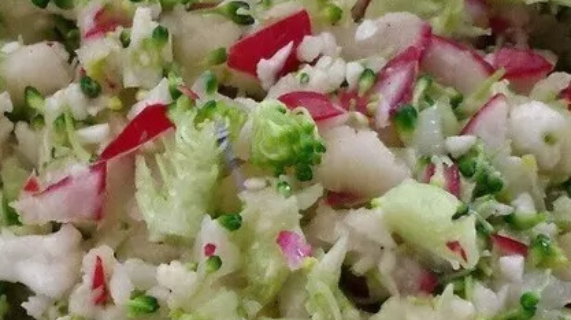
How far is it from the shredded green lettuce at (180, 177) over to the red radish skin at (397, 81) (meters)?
0.030 meters
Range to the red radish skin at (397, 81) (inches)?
8.9 inches
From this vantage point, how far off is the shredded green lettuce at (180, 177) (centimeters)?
21.7 centimeters
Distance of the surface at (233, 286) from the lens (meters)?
0.214 meters
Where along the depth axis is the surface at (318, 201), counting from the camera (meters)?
0.219 meters
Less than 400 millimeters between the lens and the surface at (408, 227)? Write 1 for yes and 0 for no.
1
